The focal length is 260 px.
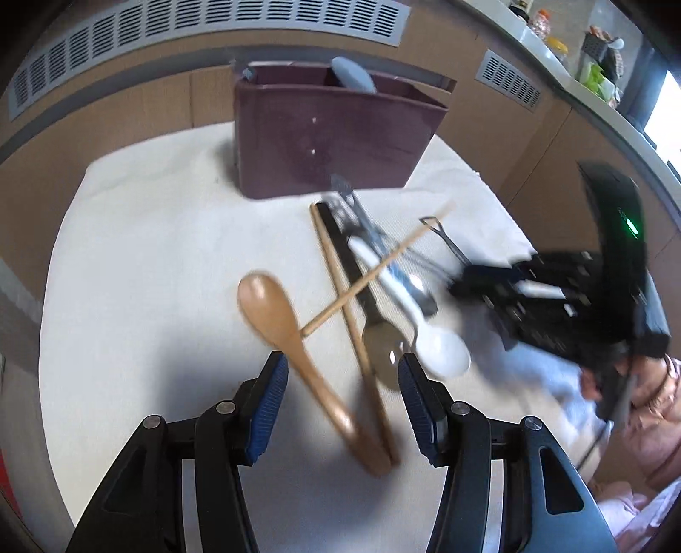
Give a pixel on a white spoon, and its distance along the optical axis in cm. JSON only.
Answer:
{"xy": [430, 340], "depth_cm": 17.4}

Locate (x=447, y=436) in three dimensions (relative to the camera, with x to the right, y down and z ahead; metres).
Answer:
(0.032, 0.045, 0.066)

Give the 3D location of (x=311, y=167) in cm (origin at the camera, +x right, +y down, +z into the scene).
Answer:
(-2.5, -10.0, 20.2)

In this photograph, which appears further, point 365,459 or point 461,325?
point 461,325

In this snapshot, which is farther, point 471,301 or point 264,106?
point 471,301

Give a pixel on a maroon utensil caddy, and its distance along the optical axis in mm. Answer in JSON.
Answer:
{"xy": [336, 136], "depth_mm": 181}

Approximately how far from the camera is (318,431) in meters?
0.129

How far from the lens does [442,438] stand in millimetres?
66

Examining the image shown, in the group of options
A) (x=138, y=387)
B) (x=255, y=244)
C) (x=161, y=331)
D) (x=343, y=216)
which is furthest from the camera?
(x=343, y=216)

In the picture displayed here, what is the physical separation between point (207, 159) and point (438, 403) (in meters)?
0.295

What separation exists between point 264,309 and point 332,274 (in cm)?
5.7

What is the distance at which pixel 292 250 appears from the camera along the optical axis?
191mm

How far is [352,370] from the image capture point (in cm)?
15.2

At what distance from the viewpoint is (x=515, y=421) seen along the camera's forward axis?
0.151 meters

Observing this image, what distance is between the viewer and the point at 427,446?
0.068m

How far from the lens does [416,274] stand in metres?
0.204

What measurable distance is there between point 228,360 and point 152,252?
0.108 m

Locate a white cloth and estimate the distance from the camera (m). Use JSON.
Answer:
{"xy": [149, 264], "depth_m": 0.156}

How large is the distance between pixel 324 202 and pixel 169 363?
0.179 m

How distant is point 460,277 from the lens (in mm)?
190

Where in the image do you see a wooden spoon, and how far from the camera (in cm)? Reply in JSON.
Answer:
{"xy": [294, 340], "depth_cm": 15.0}
